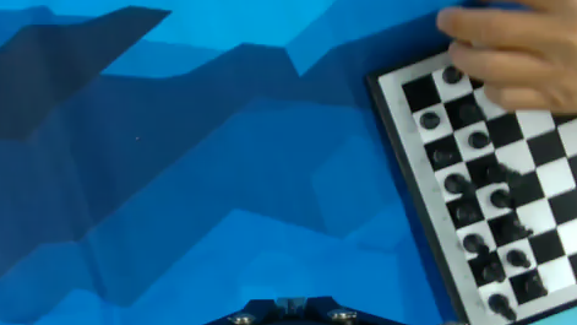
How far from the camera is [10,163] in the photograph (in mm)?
409

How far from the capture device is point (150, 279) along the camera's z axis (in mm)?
413

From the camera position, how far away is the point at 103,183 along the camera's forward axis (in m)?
0.41

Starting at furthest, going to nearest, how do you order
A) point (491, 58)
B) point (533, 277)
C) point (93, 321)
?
1. point (93, 321)
2. point (533, 277)
3. point (491, 58)

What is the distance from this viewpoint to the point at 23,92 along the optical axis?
405 millimetres

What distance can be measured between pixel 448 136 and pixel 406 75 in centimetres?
5.2

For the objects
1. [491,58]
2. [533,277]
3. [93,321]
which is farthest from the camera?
[93,321]

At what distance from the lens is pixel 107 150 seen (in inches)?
16.03

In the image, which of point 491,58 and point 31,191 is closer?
point 491,58

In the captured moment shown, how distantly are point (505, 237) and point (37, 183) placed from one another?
33.9cm

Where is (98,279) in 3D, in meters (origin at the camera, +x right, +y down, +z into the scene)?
(-0.141, 0.086, 0.414)

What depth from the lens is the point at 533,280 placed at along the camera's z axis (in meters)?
0.39

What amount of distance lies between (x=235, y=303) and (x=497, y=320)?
0.621ft

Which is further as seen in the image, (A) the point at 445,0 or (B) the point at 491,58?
(A) the point at 445,0

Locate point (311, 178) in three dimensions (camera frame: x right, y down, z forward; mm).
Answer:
(17, 12, 406)

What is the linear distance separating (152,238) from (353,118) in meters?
0.17

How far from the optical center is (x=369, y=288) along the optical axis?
0.41 meters

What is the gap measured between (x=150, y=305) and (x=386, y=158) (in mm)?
207

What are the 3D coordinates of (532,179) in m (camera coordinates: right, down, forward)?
(0.171, 0.012, 0.386)

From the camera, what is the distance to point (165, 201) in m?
0.41

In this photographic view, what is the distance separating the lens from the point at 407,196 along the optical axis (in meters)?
0.41

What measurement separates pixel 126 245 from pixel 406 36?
10.04 inches
